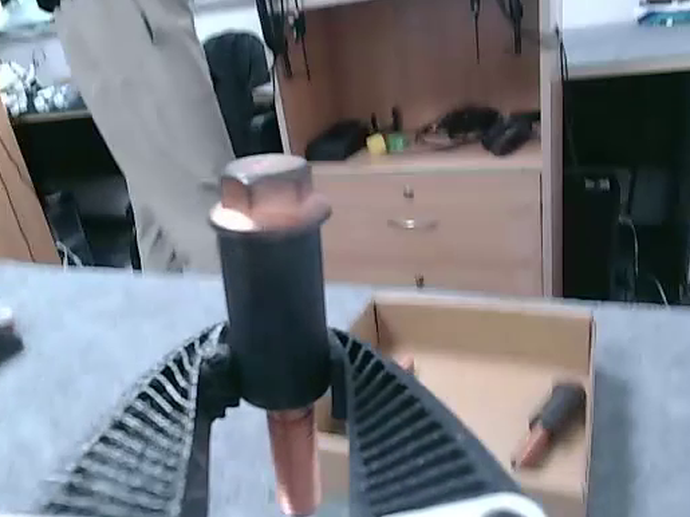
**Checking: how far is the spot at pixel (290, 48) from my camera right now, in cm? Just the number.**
100.2

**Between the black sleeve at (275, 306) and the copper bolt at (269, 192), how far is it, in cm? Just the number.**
2.2

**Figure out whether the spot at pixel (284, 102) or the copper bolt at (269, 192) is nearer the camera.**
copper bolt at (269, 192)

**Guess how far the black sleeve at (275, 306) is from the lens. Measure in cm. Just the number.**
11.6

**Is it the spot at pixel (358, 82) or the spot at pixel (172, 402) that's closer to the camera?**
spot at pixel (172, 402)

